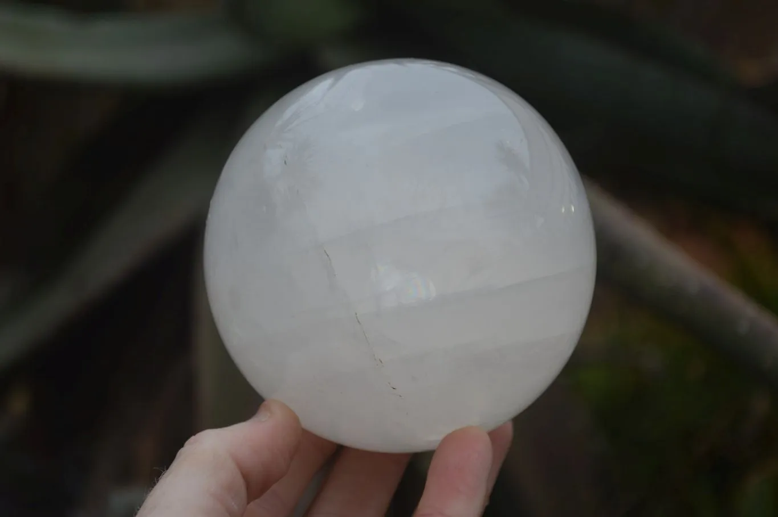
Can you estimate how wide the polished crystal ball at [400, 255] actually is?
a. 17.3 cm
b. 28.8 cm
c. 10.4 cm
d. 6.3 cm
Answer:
c
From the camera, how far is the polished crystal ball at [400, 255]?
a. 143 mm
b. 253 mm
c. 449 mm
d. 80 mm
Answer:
b
